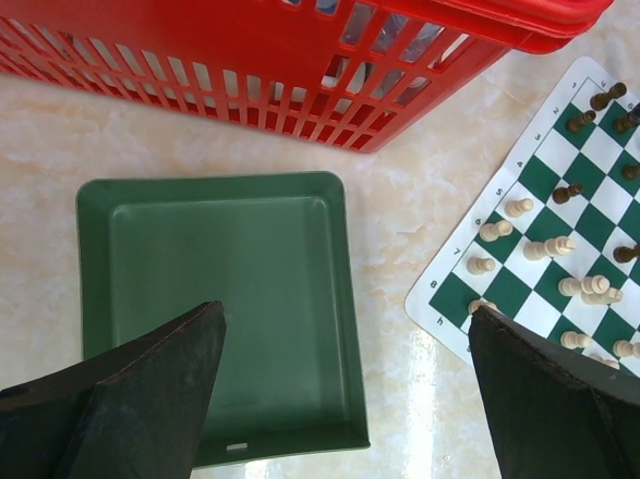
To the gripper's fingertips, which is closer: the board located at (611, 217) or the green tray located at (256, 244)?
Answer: green tray
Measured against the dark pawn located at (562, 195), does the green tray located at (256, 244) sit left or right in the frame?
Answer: left
